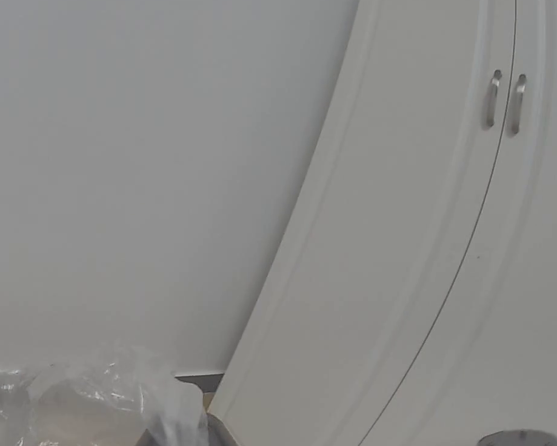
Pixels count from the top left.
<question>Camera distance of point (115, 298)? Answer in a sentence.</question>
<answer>I'd estimate 73.0 cm.</answer>
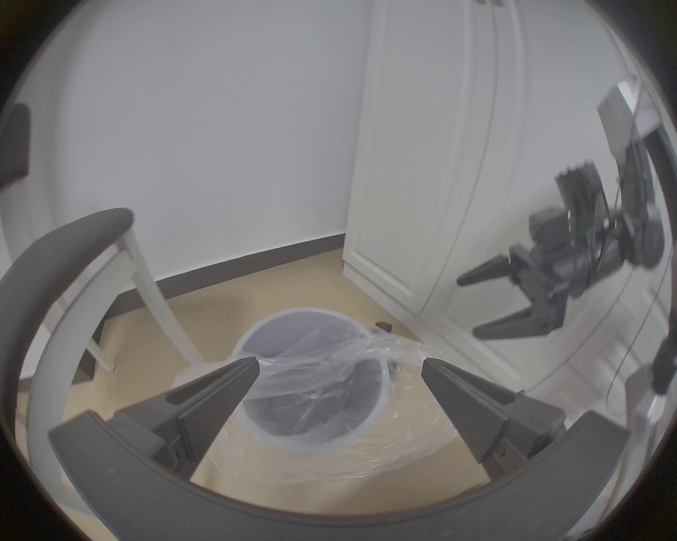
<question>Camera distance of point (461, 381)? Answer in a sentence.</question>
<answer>I'd estimate 6.1 cm.</answer>
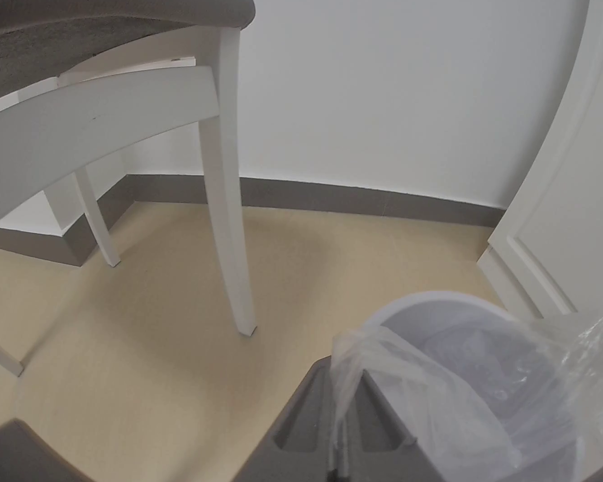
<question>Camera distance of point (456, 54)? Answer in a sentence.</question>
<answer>I'd estimate 39.8 cm.</answer>
